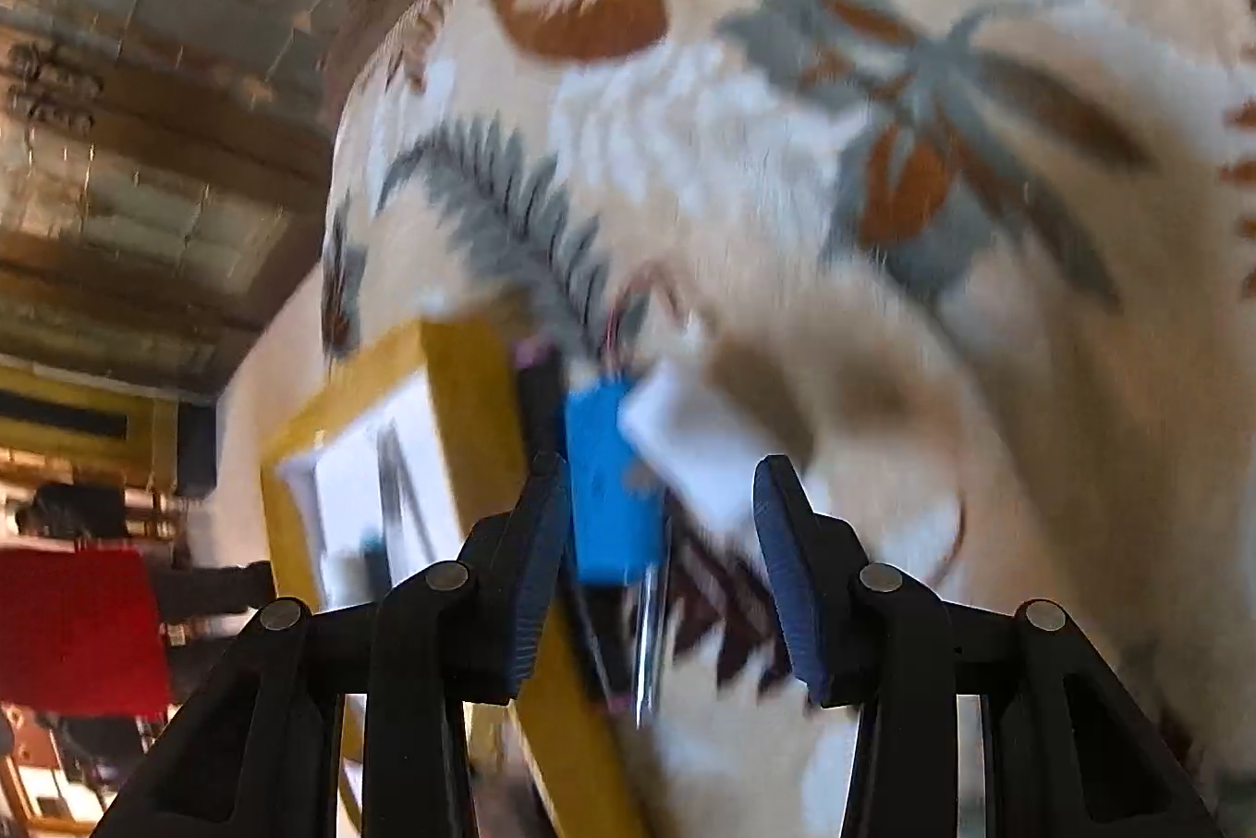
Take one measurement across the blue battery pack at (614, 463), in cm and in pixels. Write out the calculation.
True size ~ 6.8 cm
Opposite edges: (607, 380), (624, 583)
Apparent size = sqrt((624 - 607)**2 + (583 - 380)**2) = 204 px
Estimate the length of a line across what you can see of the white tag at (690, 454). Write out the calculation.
True size ~ 2.8 cm
Opposite edges: (665, 480), (737, 407)
Apparent size = sqrt((737 - 665)**2 + (480 - 407)**2) = 103 px
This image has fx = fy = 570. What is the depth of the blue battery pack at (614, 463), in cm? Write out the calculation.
Depth = focal length * true size / apparent size = 570 * 6.8 / 204 = 19.0 cm
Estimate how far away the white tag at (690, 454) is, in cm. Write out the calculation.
Depth = focal length * true size / apparent size = 570 * 2.8 / 103 = 15.5 cm
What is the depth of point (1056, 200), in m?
0.131
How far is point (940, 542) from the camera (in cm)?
13.6
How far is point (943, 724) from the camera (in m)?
0.048
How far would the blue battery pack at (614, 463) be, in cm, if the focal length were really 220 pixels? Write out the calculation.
Depth = focal length * true size / apparent size = 220 * 6.8 / 204 = 7.3 cm
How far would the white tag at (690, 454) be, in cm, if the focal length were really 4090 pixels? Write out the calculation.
Depth = focal length * true size / apparent size = 4090 * 2.8 / 103 = 111.2 cm
